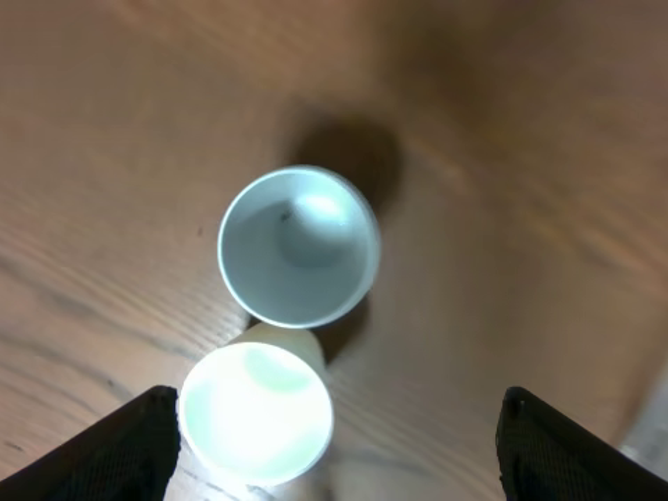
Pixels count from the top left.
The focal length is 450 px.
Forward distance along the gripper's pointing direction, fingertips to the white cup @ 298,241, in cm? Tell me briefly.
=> Looks like 19.9 cm.
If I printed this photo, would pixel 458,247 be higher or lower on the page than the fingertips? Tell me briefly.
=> In the photo, pixel 458,247 appears higher than the fingertips.
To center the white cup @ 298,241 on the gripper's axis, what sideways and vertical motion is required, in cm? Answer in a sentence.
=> It's 2.2 cm left and 5.3 cm down in the gripper's frame.
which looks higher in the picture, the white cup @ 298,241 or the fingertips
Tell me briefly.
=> In the picture, the white cup @ 298,241 appears higher than the fingertips.
